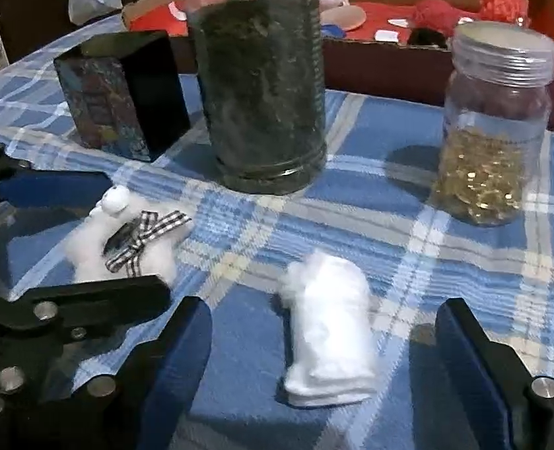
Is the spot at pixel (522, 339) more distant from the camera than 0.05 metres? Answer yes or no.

Yes

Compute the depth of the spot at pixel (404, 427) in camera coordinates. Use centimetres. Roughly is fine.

10

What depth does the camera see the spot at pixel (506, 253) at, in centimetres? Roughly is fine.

14

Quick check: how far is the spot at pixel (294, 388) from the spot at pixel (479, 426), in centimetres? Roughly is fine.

5

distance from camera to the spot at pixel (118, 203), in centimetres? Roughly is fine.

17

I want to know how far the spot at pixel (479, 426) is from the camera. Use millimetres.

76

